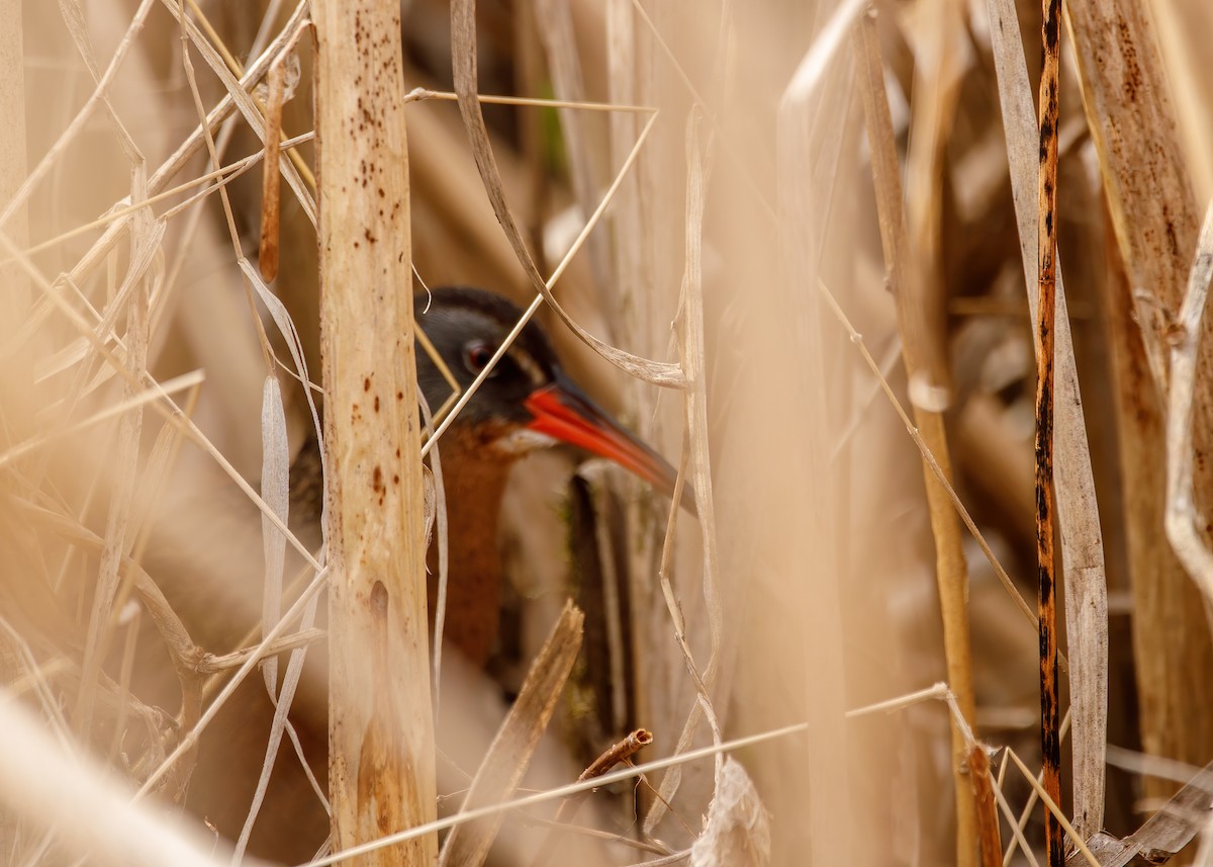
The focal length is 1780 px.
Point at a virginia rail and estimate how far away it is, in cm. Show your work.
Location: (471, 535)
Opposite edges: (213, 822), (548, 341)
Size in the image = sqrt((548 - 213)^2 + (822 - 341)^2) = 586 px
Physical size: about 11.9 cm
Depth = focal length * physical size / size in the image = 1780 * 11.9 / 586 = 36.1 cm
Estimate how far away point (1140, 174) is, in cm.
25.5
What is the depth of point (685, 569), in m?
0.320
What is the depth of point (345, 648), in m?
0.226
